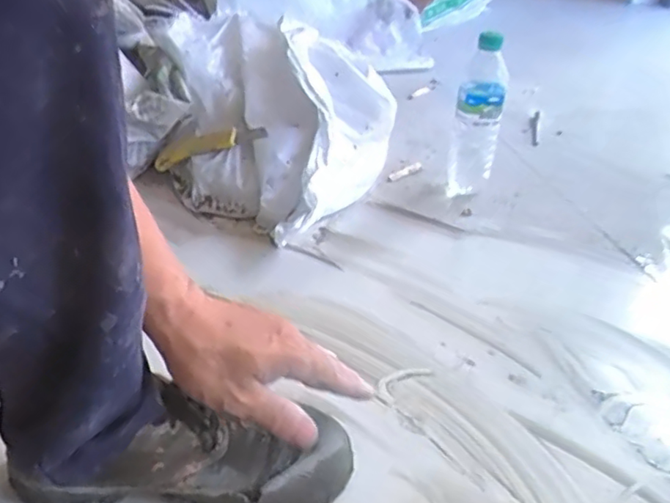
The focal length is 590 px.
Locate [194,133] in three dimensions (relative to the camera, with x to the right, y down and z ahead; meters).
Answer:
(-0.206, -0.174, 0.859)

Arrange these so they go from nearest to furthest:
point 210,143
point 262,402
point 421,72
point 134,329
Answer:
point 134,329 < point 262,402 < point 210,143 < point 421,72

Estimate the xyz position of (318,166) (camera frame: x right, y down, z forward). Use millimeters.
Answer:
(-21, -109, 752)

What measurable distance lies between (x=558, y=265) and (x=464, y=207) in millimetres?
160

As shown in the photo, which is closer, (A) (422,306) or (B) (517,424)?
(B) (517,424)

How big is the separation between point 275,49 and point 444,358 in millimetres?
491

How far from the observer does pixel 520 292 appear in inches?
26.10

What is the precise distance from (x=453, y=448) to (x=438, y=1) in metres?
1.218

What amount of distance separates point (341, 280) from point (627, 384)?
319mm

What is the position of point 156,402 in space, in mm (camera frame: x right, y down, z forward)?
(-121, 102, 398)

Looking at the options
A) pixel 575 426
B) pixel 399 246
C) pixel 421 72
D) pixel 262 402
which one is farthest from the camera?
pixel 421 72

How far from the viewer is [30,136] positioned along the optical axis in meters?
0.203

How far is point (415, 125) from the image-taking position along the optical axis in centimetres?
109.5

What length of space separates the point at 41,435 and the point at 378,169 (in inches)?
23.60

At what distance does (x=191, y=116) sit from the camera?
0.870 meters

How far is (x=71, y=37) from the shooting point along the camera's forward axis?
0.192 meters

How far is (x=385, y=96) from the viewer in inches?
33.35

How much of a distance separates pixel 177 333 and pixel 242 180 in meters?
0.442

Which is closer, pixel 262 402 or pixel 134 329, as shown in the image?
pixel 134 329

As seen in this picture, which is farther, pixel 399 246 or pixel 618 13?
pixel 618 13

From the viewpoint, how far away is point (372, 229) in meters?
0.783

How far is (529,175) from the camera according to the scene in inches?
34.36

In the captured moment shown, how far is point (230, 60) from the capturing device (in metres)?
0.866
